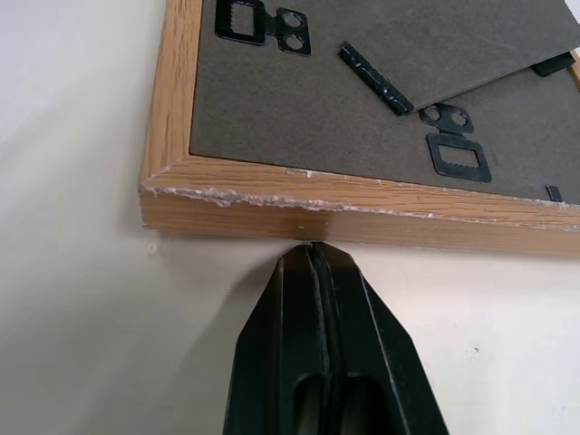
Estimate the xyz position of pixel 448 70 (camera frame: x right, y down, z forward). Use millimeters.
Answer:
(60, -54, 130)

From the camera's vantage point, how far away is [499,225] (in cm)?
10.7

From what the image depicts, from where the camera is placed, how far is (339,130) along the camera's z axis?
0.095m

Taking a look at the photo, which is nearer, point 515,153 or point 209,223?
point 209,223

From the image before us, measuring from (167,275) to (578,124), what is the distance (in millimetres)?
156

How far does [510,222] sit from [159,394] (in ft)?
0.359

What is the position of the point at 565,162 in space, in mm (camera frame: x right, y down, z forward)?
(98, -19, 124)

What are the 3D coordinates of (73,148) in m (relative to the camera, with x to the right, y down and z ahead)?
(-0.062, -0.020, 0.104)

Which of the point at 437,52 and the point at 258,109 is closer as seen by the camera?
the point at 258,109

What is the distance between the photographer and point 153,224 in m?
0.080

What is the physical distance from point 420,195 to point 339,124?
2.9 centimetres

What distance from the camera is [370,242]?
0.097 m

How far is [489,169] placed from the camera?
109 millimetres

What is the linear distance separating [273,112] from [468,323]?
0.092m

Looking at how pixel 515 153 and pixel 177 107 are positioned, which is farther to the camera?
pixel 515 153

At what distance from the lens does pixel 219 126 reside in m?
0.082

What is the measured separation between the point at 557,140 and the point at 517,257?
0.149ft

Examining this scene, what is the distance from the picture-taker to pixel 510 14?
5.76 inches

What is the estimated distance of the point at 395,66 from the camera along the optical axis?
0.387 ft

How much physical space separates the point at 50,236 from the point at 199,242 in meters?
0.038

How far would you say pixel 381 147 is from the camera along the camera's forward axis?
0.098 metres
